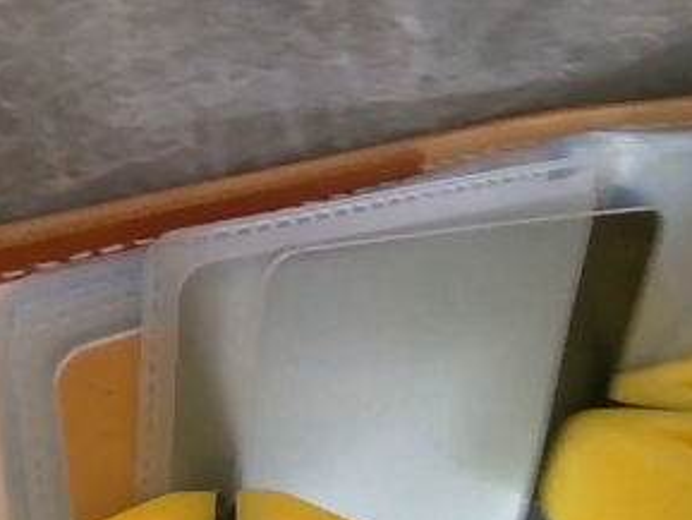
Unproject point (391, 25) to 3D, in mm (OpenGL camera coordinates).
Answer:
(4, 23, -92)

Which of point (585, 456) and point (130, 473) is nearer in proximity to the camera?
point (130, 473)

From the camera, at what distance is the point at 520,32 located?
0.337 ft

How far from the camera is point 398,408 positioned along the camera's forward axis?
0.349 ft

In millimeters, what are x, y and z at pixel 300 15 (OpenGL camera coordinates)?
(-4, 22, -85)

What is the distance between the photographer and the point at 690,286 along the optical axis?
4.93 inches

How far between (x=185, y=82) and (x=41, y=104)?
0.043ft

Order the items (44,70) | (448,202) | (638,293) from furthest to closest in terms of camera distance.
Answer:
(638,293)
(448,202)
(44,70)

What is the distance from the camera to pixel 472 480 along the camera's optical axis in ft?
0.387

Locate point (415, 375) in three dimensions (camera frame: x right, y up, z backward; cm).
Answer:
(0.7, -1.2, -10.6)

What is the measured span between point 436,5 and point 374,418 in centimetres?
4.4

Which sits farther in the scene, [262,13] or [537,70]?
[537,70]

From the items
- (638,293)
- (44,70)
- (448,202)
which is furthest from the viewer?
(638,293)

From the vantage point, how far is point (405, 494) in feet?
0.370

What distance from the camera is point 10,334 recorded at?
79 millimetres

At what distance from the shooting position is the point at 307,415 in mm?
99

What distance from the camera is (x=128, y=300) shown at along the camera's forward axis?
8.4 cm

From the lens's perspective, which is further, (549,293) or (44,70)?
(549,293)

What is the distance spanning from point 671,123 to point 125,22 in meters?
0.072

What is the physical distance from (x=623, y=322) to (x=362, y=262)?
0.134ft

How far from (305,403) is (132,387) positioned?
1.9cm

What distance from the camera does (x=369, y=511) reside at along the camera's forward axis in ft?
0.364
